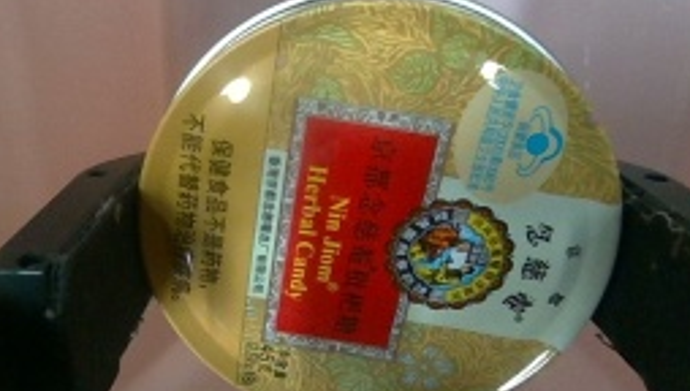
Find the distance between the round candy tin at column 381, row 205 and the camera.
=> 8.2 centimetres
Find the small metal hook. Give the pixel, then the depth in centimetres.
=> not found
